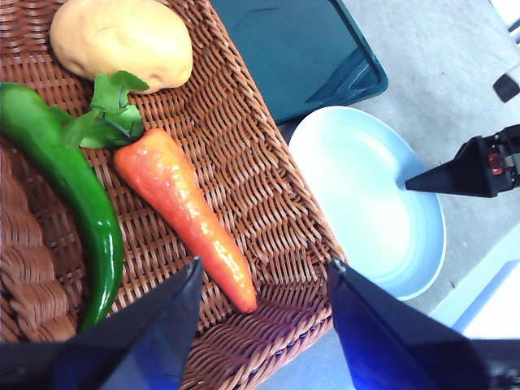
Q1. hand lined up w/ the carrot @ (183, 213) to within 3 cm? (Y/N)
A1. N

Q2. the move, not forward, that aims the claw at the yellow-brown potato @ (123, 41)?
A2. Translate 9.1 cm left and 8.1 cm up.

Q3. Give the distance from the end effector fingertips to the long green pepper @ (69, 183).
A3. approx 14.6 cm

Q4. Tell me whether the jaws would still fall short of the yellow-brown potato @ (123, 41) once pushed 23 cm along their axis. (Y/N)
A4. N

Q5. Would a 8 cm advance of the TCP along its approach vector fall short of the carrot @ (183, 213)? (Y/N)
A5. Y

